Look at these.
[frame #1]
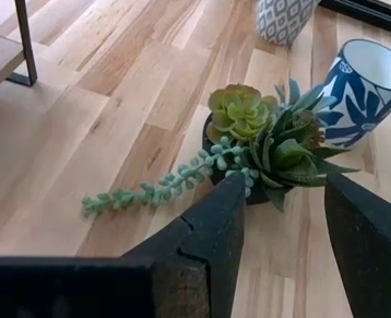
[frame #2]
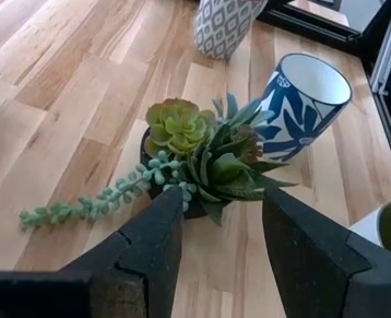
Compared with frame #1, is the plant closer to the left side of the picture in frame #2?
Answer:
yes
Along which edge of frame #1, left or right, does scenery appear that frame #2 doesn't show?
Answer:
left
